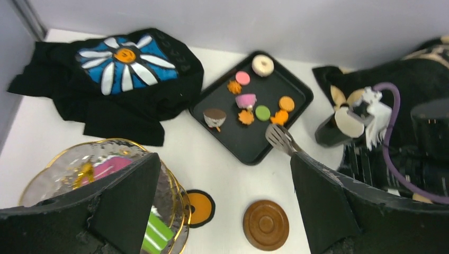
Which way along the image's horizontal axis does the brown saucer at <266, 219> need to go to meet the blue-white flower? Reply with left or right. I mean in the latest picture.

left

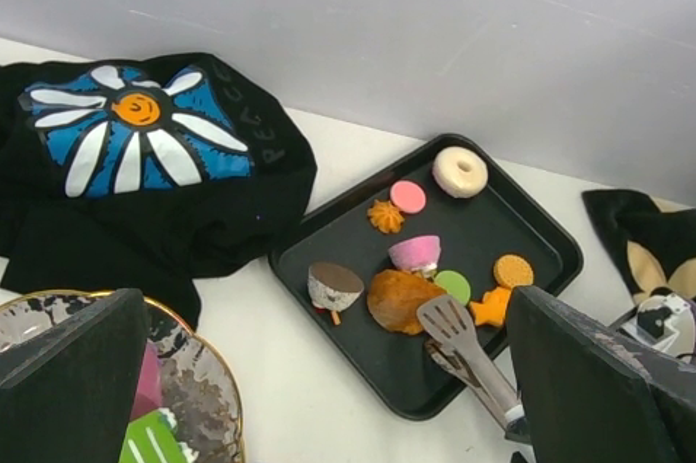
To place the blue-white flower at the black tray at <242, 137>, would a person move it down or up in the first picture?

down

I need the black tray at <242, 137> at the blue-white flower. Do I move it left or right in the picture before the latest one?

left

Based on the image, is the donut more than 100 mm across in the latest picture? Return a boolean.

false

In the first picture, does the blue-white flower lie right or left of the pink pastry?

left

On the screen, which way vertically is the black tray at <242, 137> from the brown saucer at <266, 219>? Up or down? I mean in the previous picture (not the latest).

up

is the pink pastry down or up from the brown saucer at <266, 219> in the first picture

up

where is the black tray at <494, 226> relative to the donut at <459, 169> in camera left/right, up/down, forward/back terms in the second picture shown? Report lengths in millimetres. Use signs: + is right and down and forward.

+45, +69, +11

